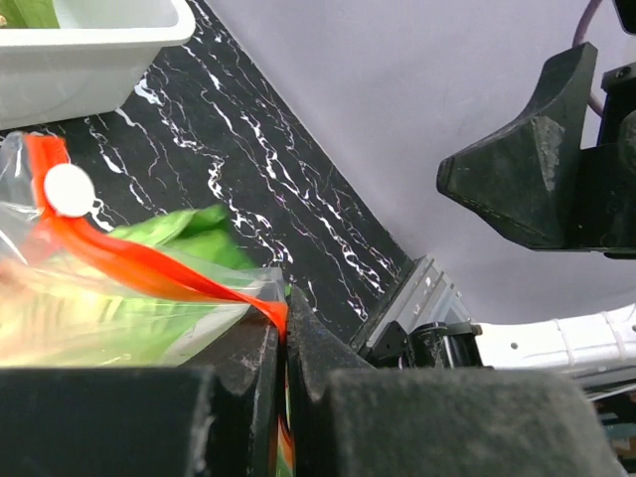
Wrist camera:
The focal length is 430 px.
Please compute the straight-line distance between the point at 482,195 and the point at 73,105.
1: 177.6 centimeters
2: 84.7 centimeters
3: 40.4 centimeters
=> 3
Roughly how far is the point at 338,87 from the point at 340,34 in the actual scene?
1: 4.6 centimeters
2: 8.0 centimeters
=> 2
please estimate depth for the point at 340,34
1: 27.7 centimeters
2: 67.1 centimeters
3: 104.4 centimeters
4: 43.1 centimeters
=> 2
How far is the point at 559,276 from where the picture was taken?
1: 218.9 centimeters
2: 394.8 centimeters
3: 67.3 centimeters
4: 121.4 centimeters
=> 3
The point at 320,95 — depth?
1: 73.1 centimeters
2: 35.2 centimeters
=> 1
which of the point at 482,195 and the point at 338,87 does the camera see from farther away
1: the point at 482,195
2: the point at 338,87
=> 2
